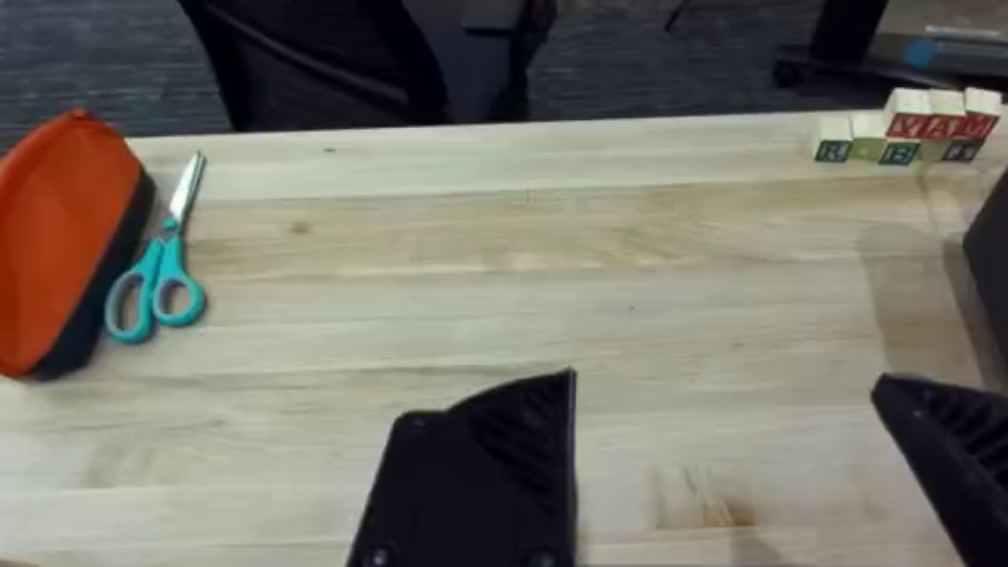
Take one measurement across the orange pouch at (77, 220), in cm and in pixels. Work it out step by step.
True size ≈ 22.4 cm
Edge pixels: (77, 112), (77, 367)
Apparent size = 367 − 112 = 255 px
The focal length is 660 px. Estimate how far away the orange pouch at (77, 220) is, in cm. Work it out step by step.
Depth = focal length × true size ÷ apparent size = 660 × 22.4 ÷ 255 = 58.0 cm
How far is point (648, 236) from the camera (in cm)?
60.3
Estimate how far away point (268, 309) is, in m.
0.58
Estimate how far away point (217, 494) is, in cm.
49.9
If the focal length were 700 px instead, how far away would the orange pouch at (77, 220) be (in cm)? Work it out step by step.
Depth = focal length × true size ÷ apparent size = 700 × 22.4 ÷ 255 = 61.5 cm
